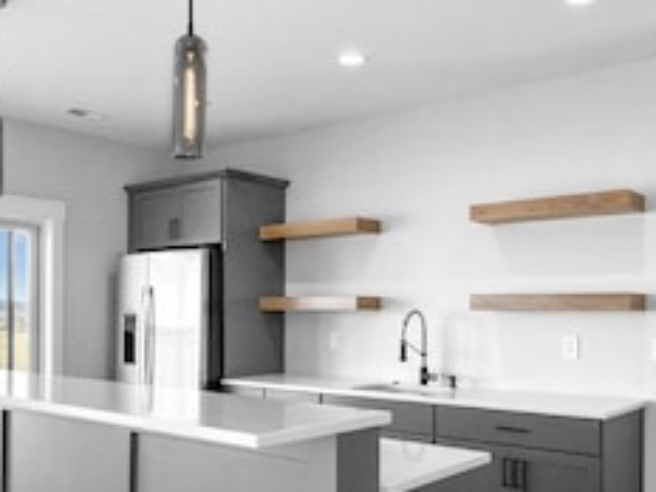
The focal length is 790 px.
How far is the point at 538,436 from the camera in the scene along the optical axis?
3652 mm

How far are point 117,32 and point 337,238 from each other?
2.15 meters

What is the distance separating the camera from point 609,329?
411 centimetres

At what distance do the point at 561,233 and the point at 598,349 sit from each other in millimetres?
640

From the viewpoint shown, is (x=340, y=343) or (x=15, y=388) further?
(x=340, y=343)

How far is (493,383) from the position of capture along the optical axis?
4.48 metres

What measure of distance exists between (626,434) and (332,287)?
2132 mm

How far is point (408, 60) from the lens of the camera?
406 centimetres

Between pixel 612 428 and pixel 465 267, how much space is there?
135cm

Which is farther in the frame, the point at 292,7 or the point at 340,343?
the point at 340,343

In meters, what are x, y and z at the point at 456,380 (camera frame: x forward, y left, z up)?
(4.56, -0.73, -0.79)

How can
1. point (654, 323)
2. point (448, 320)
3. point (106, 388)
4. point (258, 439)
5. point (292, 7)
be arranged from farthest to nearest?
point (448, 320)
point (654, 323)
point (292, 7)
point (106, 388)
point (258, 439)

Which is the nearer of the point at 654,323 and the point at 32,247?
the point at 654,323

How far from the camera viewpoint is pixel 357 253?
513 cm

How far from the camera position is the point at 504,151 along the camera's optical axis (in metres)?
4.53

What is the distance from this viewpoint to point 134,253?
18.1 ft

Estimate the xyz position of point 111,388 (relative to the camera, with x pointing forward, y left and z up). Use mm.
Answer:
(2608, 732, -487)

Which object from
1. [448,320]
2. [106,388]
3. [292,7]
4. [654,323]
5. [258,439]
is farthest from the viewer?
[448,320]

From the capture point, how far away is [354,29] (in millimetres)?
3626

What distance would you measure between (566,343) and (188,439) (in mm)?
2641

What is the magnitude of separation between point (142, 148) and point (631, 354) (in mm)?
3653

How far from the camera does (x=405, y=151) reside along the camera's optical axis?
195 inches

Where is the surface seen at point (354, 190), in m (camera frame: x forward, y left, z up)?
(5.18, -0.16, 0.34)
